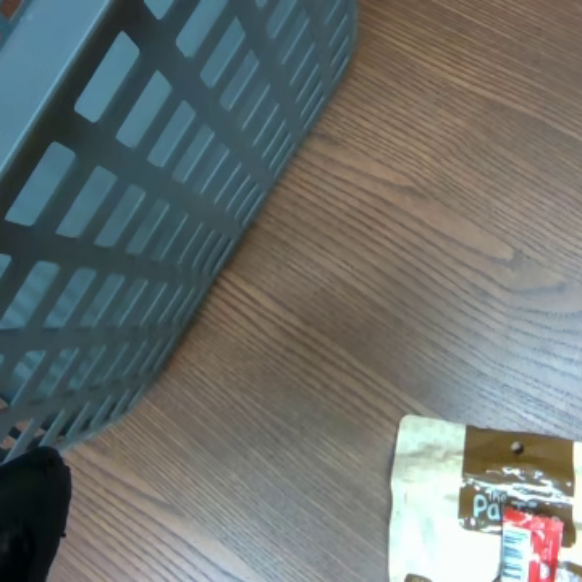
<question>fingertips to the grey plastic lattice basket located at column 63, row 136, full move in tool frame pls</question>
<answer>2.9 in to the left / 1.9 in up / 3.0 in forward</answer>
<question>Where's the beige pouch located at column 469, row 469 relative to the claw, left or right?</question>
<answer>right</answer>
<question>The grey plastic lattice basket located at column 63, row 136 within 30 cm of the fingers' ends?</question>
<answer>yes</answer>
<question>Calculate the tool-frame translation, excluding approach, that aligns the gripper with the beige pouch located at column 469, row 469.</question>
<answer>3.3 in to the right / 7.1 in down</answer>
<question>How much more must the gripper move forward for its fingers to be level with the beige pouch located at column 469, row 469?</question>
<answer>approximately 7.3 in</answer>
